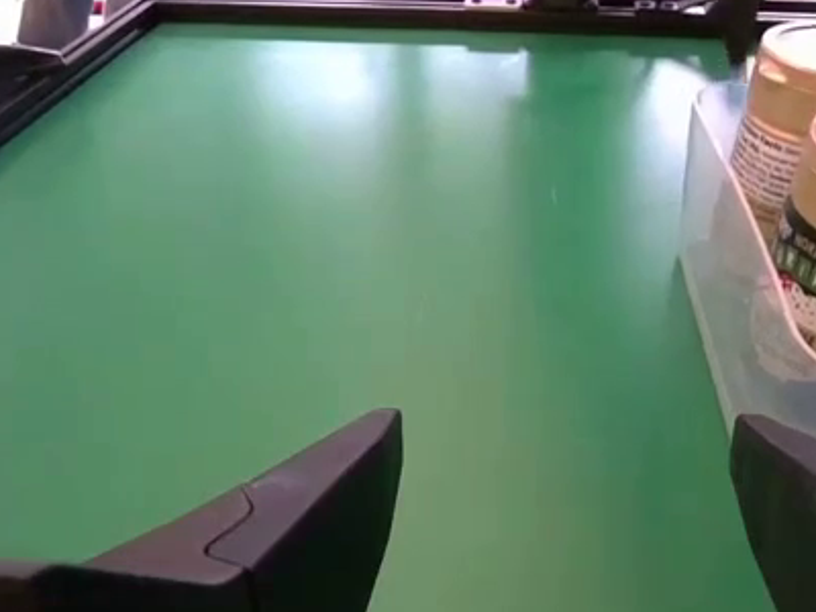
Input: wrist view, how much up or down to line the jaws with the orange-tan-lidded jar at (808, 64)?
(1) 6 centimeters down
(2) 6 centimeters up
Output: 2
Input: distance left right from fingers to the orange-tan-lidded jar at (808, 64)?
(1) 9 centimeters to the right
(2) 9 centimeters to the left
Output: 1
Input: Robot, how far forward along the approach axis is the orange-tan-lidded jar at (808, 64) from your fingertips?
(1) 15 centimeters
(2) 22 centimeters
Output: 1
